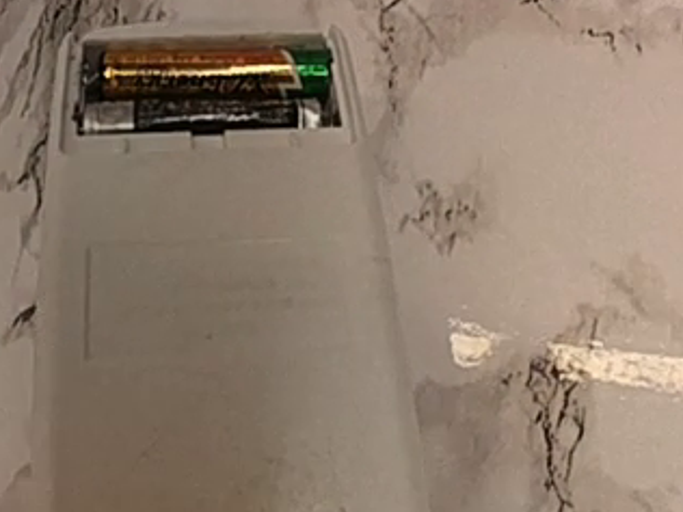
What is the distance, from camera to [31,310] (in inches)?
7.01

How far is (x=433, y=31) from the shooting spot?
0.542ft

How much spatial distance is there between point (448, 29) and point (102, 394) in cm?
11.7

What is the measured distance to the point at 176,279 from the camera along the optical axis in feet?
0.322

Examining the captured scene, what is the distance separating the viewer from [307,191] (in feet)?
0.350

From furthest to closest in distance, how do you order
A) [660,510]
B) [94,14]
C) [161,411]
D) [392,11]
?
[94,14], [392,11], [660,510], [161,411]

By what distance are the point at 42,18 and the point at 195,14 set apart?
0.172 ft

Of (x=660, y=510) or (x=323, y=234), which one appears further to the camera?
(x=660, y=510)

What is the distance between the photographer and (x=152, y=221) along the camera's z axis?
0.102 meters

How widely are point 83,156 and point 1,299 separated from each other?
0.095m

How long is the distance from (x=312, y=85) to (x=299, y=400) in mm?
55

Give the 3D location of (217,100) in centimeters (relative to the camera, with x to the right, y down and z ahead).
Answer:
(-2.0, -2.5, 11.6)

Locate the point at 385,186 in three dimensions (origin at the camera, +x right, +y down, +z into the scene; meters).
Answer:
(0.010, -0.015, 0.162)

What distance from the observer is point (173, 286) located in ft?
0.320

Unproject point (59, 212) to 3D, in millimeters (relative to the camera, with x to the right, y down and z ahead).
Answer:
(-41, -6, 101)

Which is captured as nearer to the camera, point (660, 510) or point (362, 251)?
point (362, 251)

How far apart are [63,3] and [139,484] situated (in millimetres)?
160

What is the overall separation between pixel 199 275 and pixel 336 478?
1.30 inches

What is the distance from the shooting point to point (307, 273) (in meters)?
0.101

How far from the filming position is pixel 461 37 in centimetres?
16.3

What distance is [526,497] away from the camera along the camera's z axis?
14.3 cm

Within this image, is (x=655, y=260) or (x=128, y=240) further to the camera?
(x=655, y=260)

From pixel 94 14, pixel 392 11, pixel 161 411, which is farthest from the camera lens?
pixel 94 14
